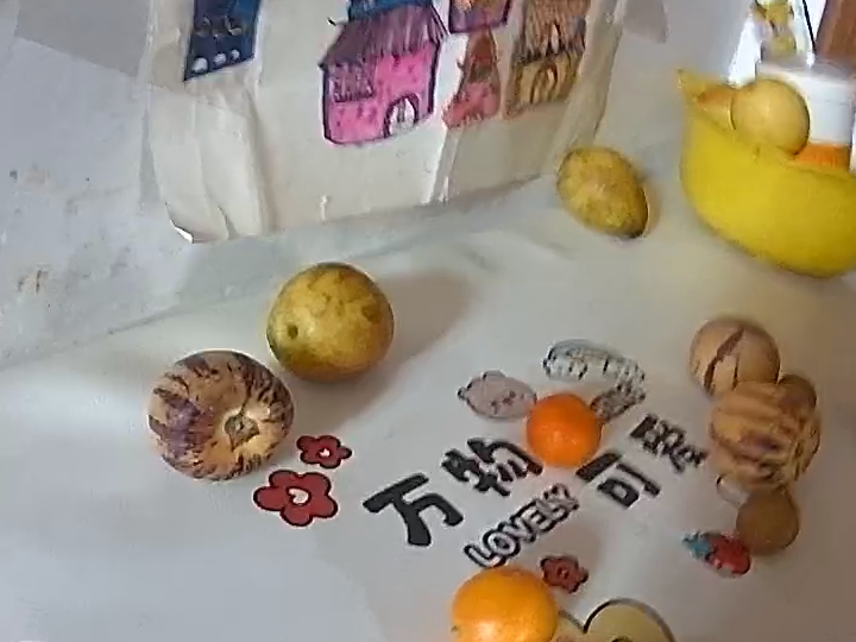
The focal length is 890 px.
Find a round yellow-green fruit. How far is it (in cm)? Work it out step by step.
Pixel: (333, 321)
Endpoints: (296, 274), (361, 372)
Size in the image = √((361 - 296)² + (372 - 274)²) = 118 px
Physical size ≈ 5.1 cm
Distance = focal length · physical size / size in the image = 890 · 5.1 / 118 = 38.5 cm
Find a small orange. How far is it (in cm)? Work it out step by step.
Pixel: (504, 616)
Endpoints: (455, 640), (550, 592)
Size in the image = √((550 - 455)² + (640 - 592)²) = 106 px
Physical size ≈ 3.6 cm
Distance = focal length · physical size / size in the image = 890 · 3.6 / 106 = 30.2 cm
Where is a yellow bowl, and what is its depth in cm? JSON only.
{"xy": [795, 214], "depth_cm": 55.5}
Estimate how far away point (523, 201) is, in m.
0.583
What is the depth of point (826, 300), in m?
0.582
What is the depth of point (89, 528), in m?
0.312
